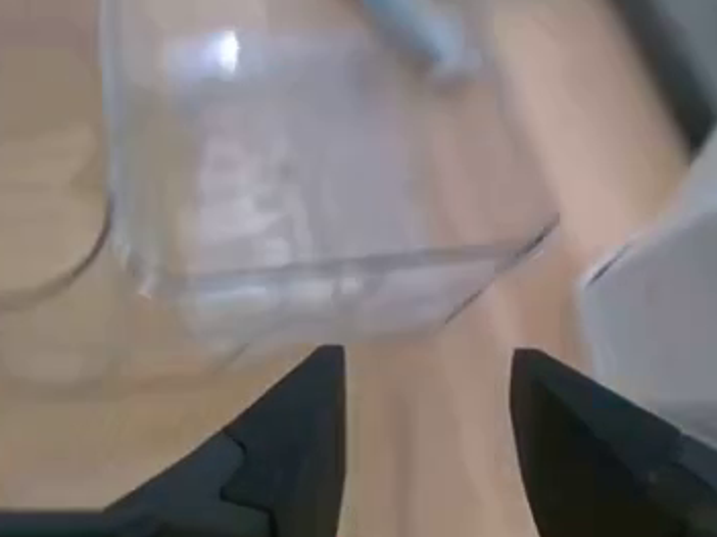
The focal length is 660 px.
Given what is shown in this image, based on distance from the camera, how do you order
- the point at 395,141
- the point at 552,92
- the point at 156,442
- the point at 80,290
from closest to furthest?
the point at 156,442 < the point at 80,290 < the point at 395,141 < the point at 552,92

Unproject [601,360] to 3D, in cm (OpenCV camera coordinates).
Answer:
(11.7, 4.4, 31.4)

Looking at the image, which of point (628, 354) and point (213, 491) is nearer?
point (213, 491)

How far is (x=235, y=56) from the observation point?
0.396 meters

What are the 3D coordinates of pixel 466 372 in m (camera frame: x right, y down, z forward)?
(0.053, 0.051, 0.320)

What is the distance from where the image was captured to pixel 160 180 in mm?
347

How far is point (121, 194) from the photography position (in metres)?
0.342

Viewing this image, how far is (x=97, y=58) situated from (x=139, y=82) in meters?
0.032

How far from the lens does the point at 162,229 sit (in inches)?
13.15

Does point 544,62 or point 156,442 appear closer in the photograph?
point 156,442

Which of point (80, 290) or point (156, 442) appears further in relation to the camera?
point (80, 290)

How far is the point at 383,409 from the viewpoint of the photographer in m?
0.306

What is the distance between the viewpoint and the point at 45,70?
37.4 cm

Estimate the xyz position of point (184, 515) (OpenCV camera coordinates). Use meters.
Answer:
(-0.015, 0.022, 0.058)

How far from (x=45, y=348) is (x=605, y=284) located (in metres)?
0.262

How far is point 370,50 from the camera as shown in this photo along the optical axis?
1.354 ft

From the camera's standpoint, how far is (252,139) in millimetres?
368

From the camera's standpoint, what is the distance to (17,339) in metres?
0.299

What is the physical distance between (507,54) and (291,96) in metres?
0.148

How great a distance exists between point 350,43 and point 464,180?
0.118 metres

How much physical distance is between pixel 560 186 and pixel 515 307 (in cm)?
8.7

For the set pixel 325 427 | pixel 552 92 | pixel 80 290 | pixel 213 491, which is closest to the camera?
pixel 213 491

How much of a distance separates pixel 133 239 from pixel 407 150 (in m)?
0.158
